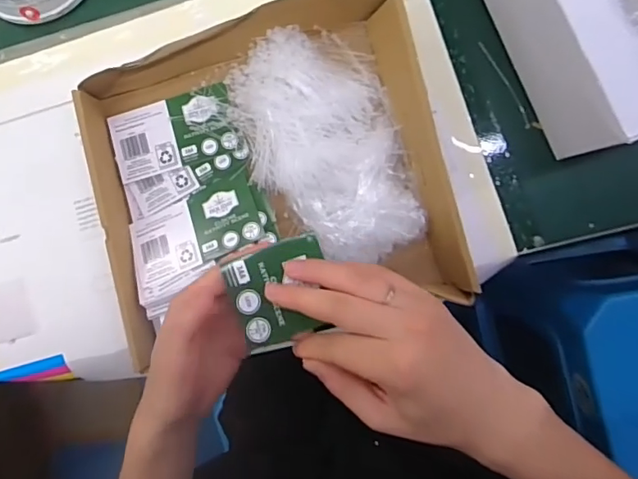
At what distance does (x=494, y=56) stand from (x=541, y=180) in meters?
0.13

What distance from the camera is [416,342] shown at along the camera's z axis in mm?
309

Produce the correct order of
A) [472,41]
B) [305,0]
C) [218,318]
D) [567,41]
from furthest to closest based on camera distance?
[472,41], [305,0], [567,41], [218,318]

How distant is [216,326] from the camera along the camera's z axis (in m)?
0.35

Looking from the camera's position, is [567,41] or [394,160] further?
[394,160]

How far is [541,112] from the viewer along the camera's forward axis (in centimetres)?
48.2

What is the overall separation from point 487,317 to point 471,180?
58.2cm

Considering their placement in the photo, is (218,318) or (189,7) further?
(189,7)

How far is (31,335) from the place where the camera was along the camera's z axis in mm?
489

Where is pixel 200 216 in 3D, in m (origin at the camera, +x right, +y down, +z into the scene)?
(-0.116, -0.023, 0.468)

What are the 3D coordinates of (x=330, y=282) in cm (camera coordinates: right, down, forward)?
(0.6, 2.7, 32.9)

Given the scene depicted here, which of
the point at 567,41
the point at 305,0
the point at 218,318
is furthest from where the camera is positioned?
the point at 305,0

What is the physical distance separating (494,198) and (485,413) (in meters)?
0.23

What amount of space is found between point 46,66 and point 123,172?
14.3 cm

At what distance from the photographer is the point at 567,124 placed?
1.484 ft

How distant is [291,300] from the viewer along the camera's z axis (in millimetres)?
327

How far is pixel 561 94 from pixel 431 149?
11.6cm

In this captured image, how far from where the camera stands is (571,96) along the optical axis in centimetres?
43.0

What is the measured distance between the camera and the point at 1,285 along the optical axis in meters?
0.48

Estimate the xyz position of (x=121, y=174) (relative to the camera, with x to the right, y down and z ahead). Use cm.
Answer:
(-19.7, -6.5, 46.9)

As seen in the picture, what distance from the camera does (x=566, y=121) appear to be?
1.482 feet

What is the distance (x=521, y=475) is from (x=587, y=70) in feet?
0.95

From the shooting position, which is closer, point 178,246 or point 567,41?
point 567,41
